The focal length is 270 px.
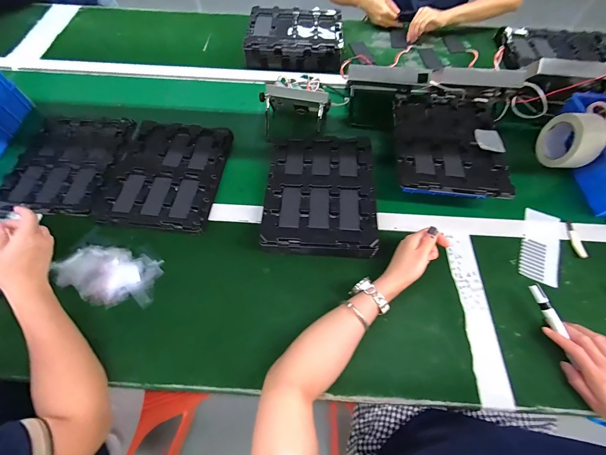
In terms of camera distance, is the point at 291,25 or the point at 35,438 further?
the point at 291,25

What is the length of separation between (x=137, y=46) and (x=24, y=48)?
304 mm

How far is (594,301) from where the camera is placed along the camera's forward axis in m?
0.494

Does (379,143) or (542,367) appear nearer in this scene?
(542,367)

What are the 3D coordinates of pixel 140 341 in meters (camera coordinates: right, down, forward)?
(-0.277, 0.194, 0.465)

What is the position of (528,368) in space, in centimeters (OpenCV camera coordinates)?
(36.3, 22.7, 44.0)

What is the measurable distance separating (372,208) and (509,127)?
45.8 centimetres

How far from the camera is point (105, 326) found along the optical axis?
455 millimetres

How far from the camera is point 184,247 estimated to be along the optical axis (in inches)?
20.81

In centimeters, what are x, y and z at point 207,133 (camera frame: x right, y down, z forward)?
(-22.5, -22.1, 64.3)

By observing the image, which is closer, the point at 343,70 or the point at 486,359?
the point at 486,359

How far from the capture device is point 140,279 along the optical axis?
50.0 centimetres

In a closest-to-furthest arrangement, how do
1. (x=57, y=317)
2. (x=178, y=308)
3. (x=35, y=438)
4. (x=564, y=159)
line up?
(x=35, y=438) < (x=57, y=317) < (x=178, y=308) < (x=564, y=159)

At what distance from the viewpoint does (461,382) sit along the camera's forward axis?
0.438 m

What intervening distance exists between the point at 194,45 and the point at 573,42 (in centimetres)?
113.7

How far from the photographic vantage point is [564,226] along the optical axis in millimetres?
558

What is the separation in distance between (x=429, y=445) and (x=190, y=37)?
1.213 meters

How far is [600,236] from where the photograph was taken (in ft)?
1.800

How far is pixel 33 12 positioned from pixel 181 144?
2.794 ft

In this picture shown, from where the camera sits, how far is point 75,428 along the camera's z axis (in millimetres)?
350

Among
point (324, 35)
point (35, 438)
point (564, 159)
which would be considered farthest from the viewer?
point (324, 35)

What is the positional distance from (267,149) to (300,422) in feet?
1.673

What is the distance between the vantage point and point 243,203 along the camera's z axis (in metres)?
0.576
